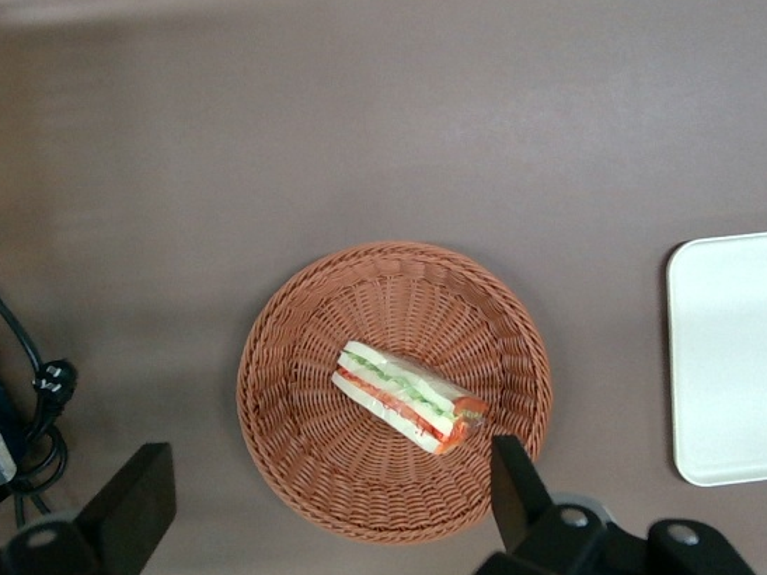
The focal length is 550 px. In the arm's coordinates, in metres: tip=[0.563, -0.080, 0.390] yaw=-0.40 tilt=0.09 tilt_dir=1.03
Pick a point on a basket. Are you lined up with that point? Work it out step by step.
Basket: at (285, 443)
Spot straight below the gripper: (388, 285)
Offset right in the picture ≈ -0.103 m
Offset up in the picture ≈ -0.154 m
Picture right, in the arm's axes = (cos(yaw), sin(yaw)) = (cos(-0.40), sin(-0.40)) = (0.921, -0.389)
Picture up, in the arm's axes = (-sin(yaw), cos(yaw)) = (0.389, 0.921)
Move = offset right · picture right + offset up · picture up = -0.103 · (0.921, -0.389) + (-0.154) · (0.389, 0.921) = (-0.155, -0.102) m
Goal = tip + move = (0.563, -0.080) + (-0.155, -0.102) = (0.408, -0.182) m
Distance to move = √((-0.155)² + (-0.102)²) = 0.186 m
Lined up (within 0.02 m)? 0.186 ≥ 0.02, so no
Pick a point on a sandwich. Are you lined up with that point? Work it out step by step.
Sandwich: at (407, 398)
Spot straight below the gripper: (388, 285)
Offset right in the picture ≈ 0.016 m
Offset up in the picture ≈ -0.087 m
Picture right, in the arm's axes = (cos(yaw), sin(yaw)) = (cos(-0.40), sin(-0.40)) = (0.921, -0.389)
Picture up, in the arm's axes = (-sin(yaw), cos(yaw)) = (0.389, 0.921)
Move = offset right · picture right + offset up · picture up = 0.016 · (0.921, -0.389) + (-0.087) · (0.389, 0.921) = (-0.019, -0.086) m
Goal = tip + move = (0.563, -0.080) + (-0.019, -0.086) = (0.544, -0.166) m
Distance to move = √((-0.019)² + (-0.086)²) = 0.088 m
Lined up (within 0.02 m)? 0.088 ≥ 0.02, so no
